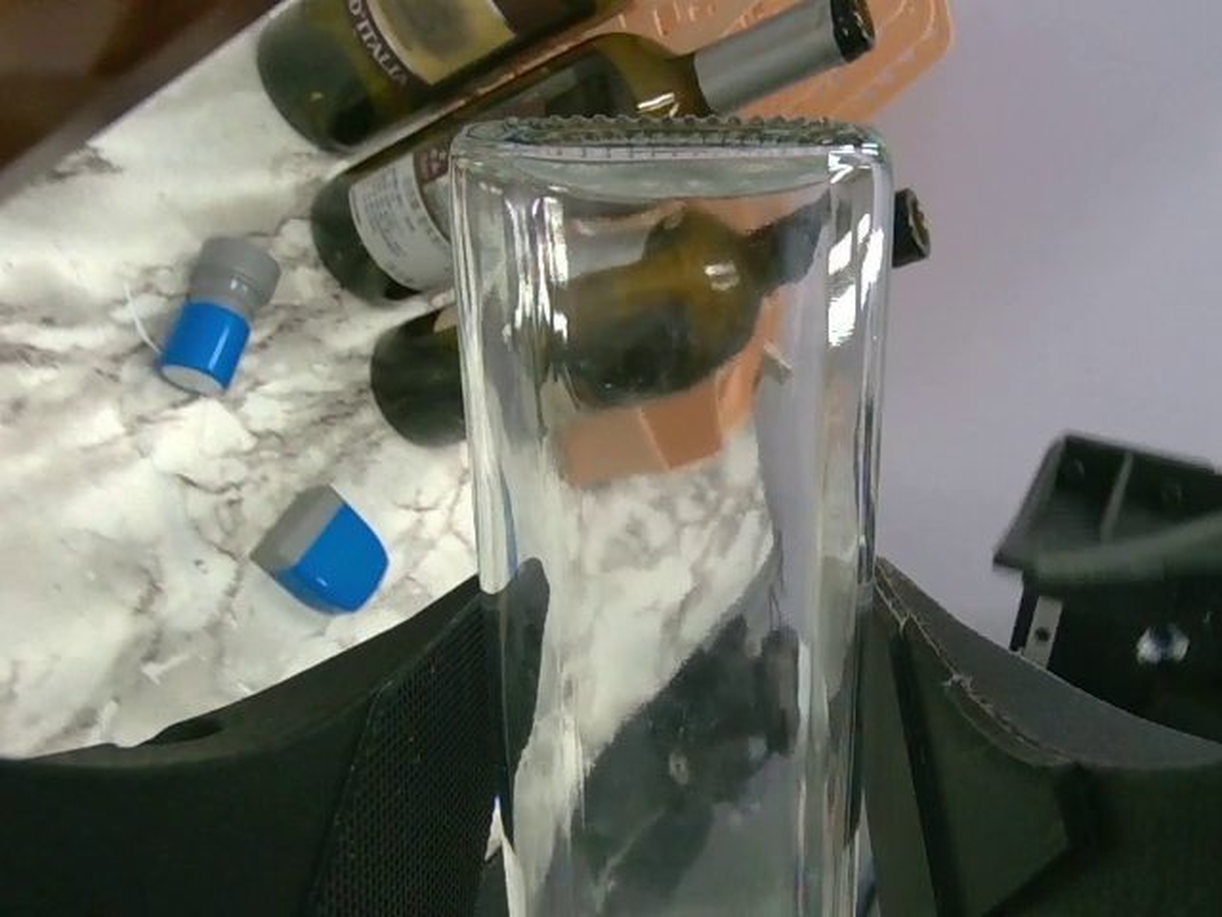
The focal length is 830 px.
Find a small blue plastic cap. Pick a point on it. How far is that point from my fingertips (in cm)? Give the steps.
Where the fingertips would meet: pixel (685, 572), depth ≈ 14.9 cm
Small blue plastic cap: pixel (321, 553), depth ≈ 37.2 cm
Ahead = object depth - fingertip depth = 37.2 - 14.9 = 22.3 cm
Right of the fingertips ≈ -17.6 cm
Down from the fingertips ≈ 2.0 cm
Distance = √(ahead² + right² + down²) = √(22.3² + (-17.6)² + 2.0²) = 28.5 cm
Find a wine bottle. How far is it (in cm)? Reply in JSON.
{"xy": [619, 75], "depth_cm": 34.1}
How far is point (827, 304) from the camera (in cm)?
9.6
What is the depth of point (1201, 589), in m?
0.272
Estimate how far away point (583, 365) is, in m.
0.096
